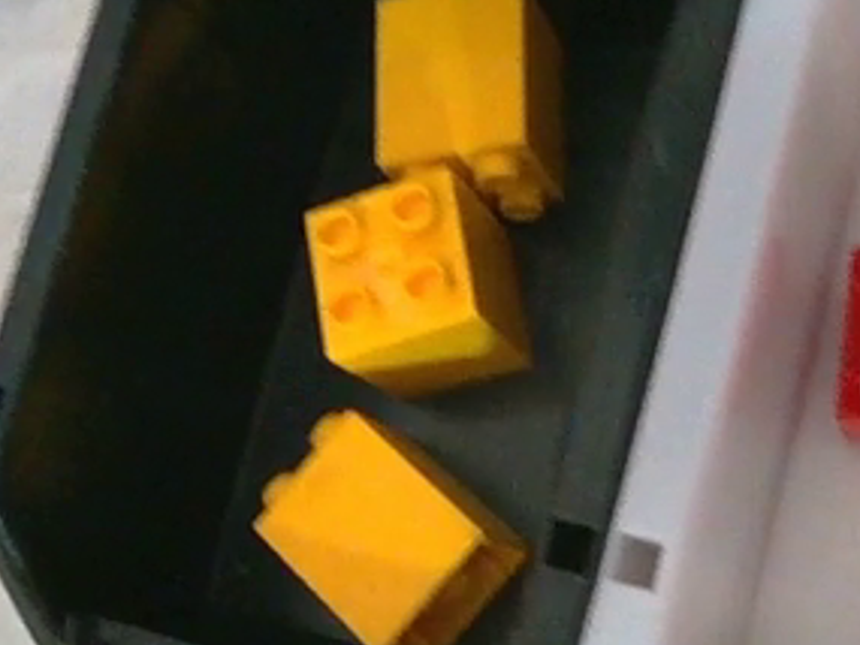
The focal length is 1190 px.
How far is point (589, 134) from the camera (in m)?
0.26
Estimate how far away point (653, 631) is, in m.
0.16
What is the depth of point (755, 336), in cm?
17.2
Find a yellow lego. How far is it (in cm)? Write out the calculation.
Pixel: (375, 528)
Edge pixels: (299, 467), (472, 617)
Span in pixels = sqrt((472 - 299)^2 + (617 - 467)^2) = 229 px
Physical span: about 4.7 cm
Depth = focal length * physical span / span in pixels = 1190 * 4.7 / 229 = 24.4 cm
